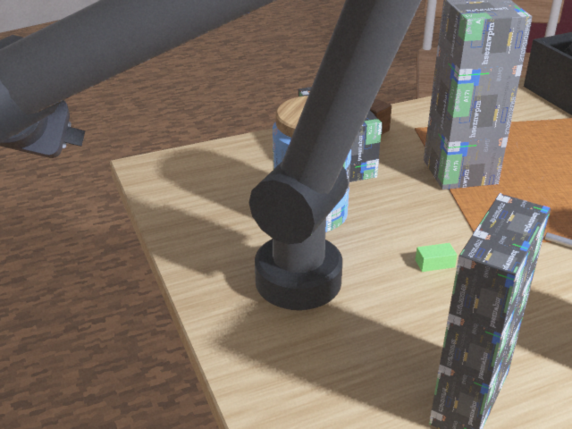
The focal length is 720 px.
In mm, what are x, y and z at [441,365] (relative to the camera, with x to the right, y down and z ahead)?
(116, 112, 536)

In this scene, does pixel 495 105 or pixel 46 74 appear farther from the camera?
pixel 495 105

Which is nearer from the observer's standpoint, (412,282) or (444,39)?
(412,282)

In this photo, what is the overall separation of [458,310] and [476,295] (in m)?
0.022

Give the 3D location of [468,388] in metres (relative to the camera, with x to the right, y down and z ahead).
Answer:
(0.136, 0.129, 0.534)

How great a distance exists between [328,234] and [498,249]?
1.050 feet

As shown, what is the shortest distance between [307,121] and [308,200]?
0.070 metres

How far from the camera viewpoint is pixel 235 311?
0.687 m

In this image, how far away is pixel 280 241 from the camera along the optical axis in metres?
0.651

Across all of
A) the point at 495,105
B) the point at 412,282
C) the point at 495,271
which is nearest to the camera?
the point at 495,271

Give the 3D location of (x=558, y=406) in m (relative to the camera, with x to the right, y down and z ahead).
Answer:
(0.225, 0.158, 0.593)

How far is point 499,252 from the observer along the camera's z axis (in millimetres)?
479

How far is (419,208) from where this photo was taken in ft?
2.716

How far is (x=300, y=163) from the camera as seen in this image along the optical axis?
0.606 metres

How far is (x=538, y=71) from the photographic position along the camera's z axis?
1.058 meters

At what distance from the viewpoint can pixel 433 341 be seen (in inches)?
25.73

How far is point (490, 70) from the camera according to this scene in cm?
77.4

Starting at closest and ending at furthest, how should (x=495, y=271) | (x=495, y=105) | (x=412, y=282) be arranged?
1. (x=495, y=271)
2. (x=412, y=282)
3. (x=495, y=105)

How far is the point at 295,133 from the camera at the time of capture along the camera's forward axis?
0.607m

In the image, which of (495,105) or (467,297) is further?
(495,105)

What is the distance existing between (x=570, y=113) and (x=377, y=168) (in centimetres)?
33.7

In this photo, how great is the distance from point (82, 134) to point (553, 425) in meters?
0.522
